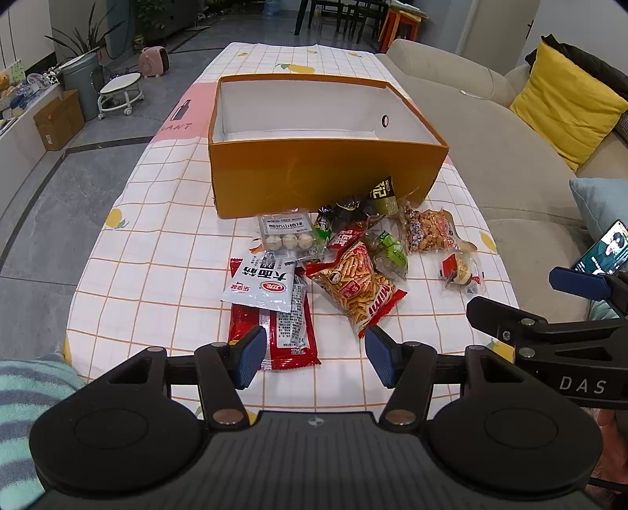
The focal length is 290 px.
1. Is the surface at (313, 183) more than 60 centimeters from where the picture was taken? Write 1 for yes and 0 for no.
0
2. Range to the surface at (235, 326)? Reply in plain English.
The surface at (235, 326) sits about 26.8 centimeters away.
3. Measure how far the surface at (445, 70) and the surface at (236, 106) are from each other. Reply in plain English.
Straight line: 94.4 centimeters.
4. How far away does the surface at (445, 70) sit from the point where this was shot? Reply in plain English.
I'd estimate 89.7 centimeters.
